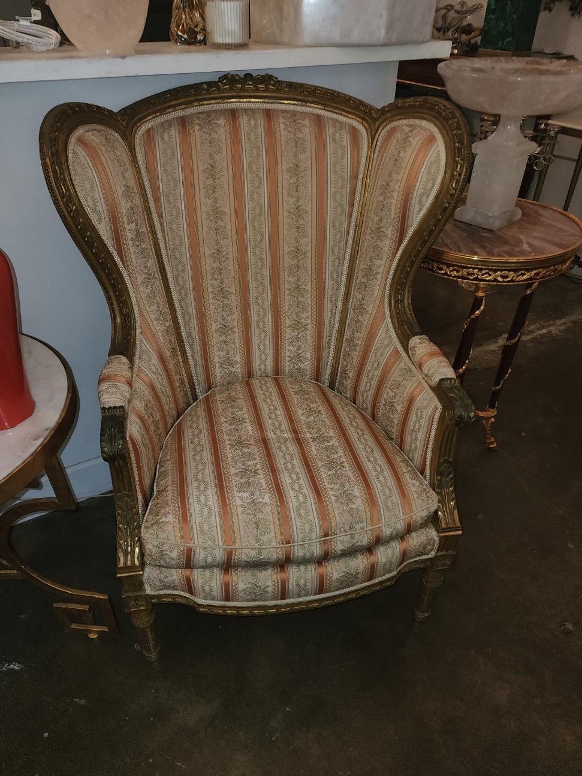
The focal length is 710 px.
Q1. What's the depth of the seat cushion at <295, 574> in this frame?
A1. 1.32 m.

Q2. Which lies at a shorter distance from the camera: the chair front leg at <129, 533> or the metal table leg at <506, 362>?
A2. The chair front leg.

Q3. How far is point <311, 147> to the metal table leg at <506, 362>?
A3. 0.89 m.

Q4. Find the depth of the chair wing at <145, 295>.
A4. 1.41 m.

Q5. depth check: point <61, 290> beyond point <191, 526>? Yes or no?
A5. Yes.

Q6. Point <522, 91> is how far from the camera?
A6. 1.59 m.

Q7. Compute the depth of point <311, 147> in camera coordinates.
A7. 1.48 m.

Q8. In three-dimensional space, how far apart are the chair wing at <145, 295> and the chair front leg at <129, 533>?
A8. 0.47 m.

